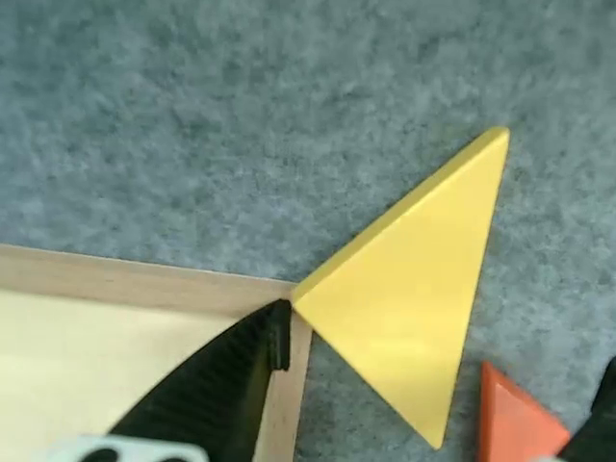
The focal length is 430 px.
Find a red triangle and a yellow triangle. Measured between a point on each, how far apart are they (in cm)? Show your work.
Red triangle: pixel (518, 432), depth ~ 12.7 cm
Yellow triangle: pixel (390, 300), depth ~ 11.3 cm
Gap across the image ~ 5.7 cm
Depth gap = 12.7 - 11.3 = 1.4 cm
Distance = sqrt(gap across the image**2 + depth gap**2) = sqrt(5.7**2 + 1.4**2) = 5.9 cm
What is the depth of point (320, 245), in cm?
12.2
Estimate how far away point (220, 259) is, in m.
0.125
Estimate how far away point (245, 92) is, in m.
0.111
